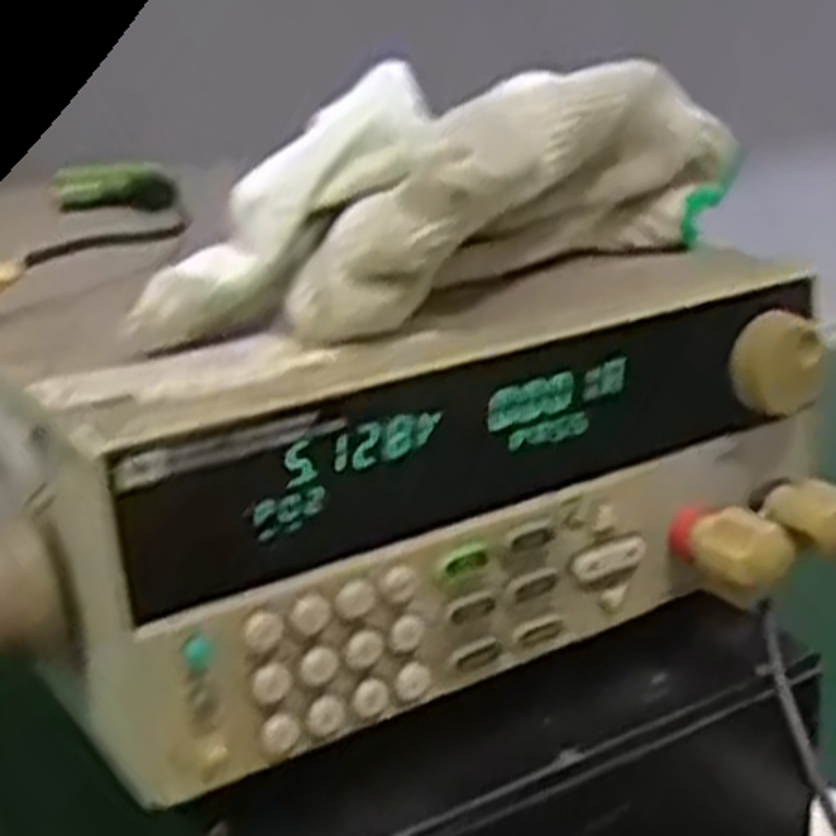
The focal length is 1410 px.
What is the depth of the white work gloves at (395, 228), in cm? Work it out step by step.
Edges: (122, 323), (737, 140)
True span ≈ 17.9 cm
Apparent span = sqrt((737 - 122)^2 + (323 - 140)^2) = 642 px
Depth = focal length * true span / apparent span = 1410 * 17.9 / 642 = 39.3 cm
